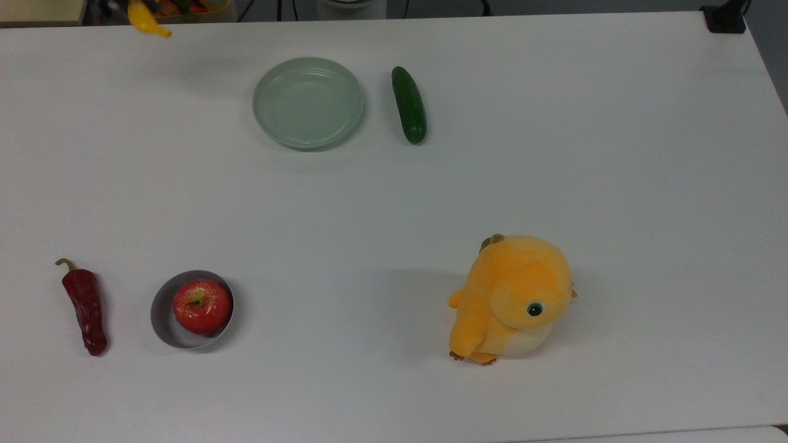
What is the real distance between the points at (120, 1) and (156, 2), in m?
0.046
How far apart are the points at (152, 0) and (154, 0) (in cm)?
0.4
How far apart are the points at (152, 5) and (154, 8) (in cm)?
0.7
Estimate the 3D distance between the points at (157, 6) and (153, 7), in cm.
0.7
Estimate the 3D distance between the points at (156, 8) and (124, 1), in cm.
4.0
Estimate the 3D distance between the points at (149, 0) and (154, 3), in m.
0.009
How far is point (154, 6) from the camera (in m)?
0.778
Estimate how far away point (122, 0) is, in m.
0.762
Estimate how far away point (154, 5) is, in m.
0.777
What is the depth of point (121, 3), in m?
0.765
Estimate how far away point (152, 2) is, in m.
0.773
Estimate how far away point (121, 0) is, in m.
0.761
